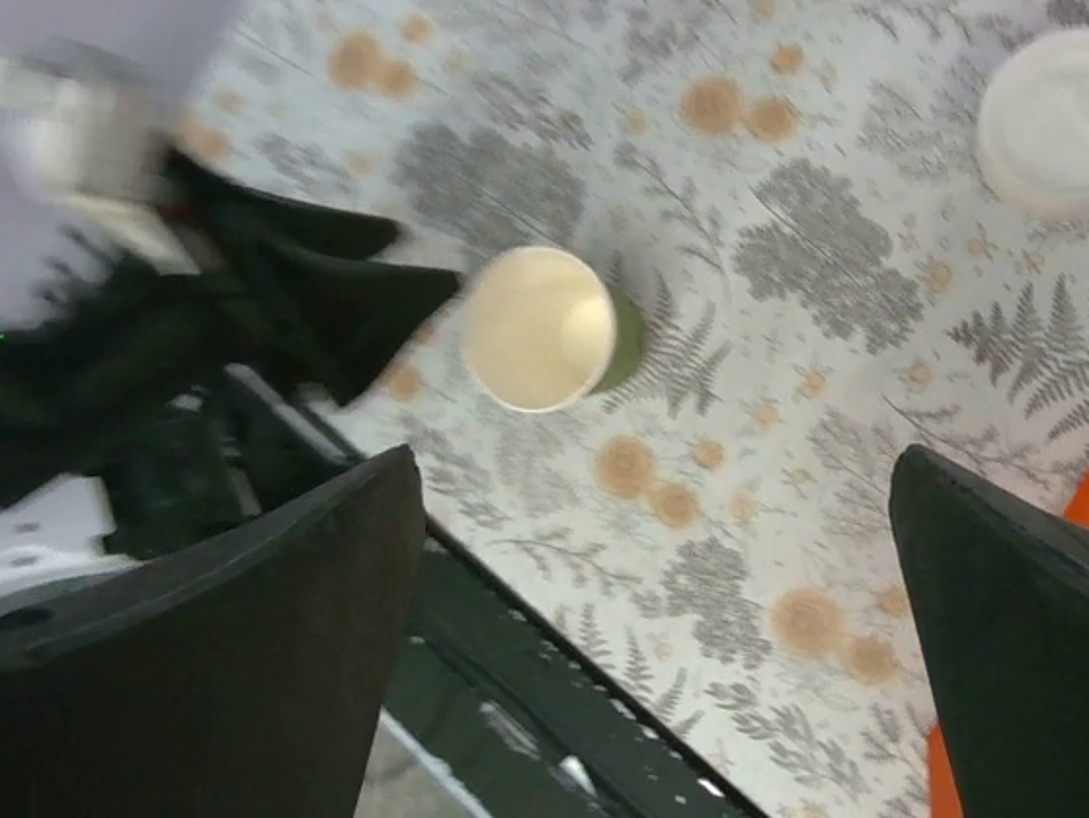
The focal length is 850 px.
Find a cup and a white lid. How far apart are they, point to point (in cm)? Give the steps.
Cup: pixel (551, 325), depth ≈ 46.0 cm
White lid: pixel (1080, 114), depth ≈ 43.6 cm
Difference in the image plane ≈ 29.8 cm
Depth difference = 46.0 − 43.6 = 2.4 cm
Distance = √(difference in the image plane² + depth difference²) = √(29.8² + 2.4²) = 29.9 cm
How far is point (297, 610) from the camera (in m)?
0.098
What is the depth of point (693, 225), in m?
0.541
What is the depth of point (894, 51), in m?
0.509
